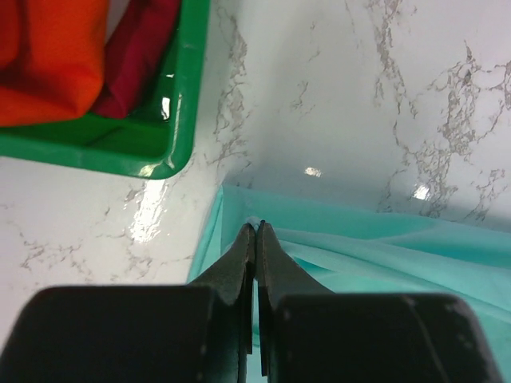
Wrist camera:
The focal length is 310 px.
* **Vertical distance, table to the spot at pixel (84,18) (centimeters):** 6
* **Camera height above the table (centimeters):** 21
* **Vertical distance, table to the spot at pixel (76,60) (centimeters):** 5
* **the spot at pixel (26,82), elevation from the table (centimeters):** 5
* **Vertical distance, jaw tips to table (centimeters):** 8
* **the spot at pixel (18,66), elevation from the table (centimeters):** 5
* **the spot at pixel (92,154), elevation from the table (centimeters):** 6
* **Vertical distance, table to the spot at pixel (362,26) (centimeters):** 0
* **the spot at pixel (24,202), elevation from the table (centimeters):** 0
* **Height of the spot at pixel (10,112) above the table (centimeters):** 6
